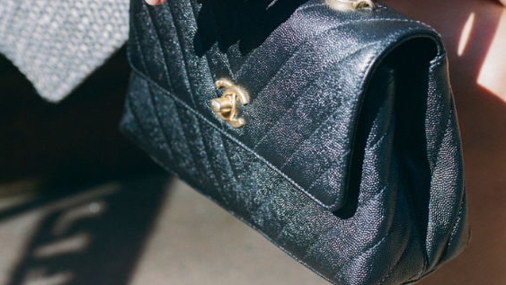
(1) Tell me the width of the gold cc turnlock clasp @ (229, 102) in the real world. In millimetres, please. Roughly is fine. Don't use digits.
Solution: twenty-six millimetres
